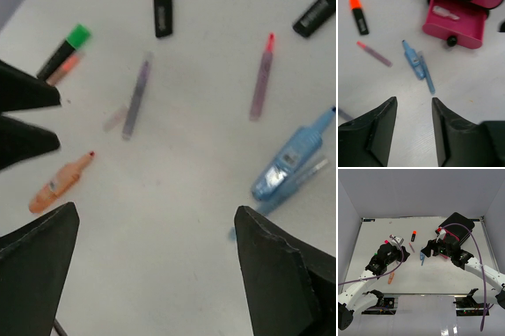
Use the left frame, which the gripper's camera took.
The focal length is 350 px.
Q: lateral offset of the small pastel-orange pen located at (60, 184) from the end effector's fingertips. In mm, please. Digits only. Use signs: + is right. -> -141
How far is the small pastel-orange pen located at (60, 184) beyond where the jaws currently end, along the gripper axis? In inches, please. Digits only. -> 8
